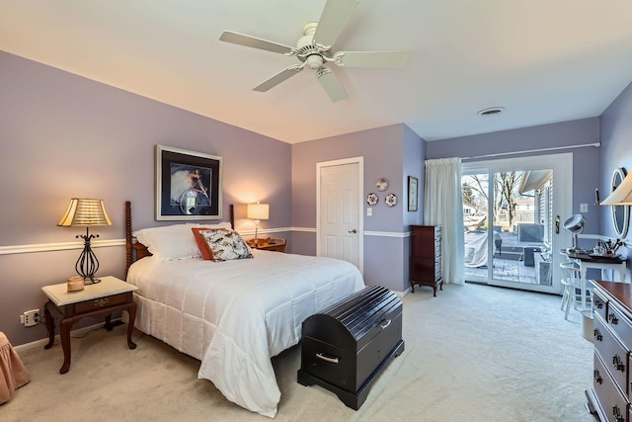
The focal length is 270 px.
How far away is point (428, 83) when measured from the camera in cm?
269

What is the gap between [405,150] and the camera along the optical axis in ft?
13.1

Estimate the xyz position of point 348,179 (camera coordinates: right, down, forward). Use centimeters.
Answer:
(53, -52, 444)

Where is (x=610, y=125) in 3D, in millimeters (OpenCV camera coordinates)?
(3495, -1019, 3203)

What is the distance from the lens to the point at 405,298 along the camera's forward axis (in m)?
3.85

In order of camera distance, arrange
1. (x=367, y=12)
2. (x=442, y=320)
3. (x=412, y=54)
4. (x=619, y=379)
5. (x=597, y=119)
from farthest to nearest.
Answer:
(x=597, y=119)
(x=442, y=320)
(x=412, y=54)
(x=367, y=12)
(x=619, y=379)

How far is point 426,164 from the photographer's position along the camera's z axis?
4781 mm

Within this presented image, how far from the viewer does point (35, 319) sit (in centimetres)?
239

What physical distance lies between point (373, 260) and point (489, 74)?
2.71 meters

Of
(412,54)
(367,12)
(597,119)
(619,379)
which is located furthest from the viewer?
(597,119)

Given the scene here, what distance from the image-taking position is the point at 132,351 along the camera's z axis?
2.36 meters

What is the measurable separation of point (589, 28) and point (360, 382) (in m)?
2.88

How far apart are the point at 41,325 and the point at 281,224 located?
321cm

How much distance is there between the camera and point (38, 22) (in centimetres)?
190

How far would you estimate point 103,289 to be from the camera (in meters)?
2.28

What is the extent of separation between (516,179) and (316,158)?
10.7ft

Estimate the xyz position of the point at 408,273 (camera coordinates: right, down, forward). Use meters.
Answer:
(1.41, 0.95, 4.12)

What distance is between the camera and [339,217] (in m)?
4.55

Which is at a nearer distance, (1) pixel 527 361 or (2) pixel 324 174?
(1) pixel 527 361

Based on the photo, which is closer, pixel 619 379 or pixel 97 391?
pixel 619 379

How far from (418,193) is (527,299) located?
211 centimetres

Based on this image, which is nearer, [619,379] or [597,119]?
[619,379]

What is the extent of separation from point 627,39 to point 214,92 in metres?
3.53
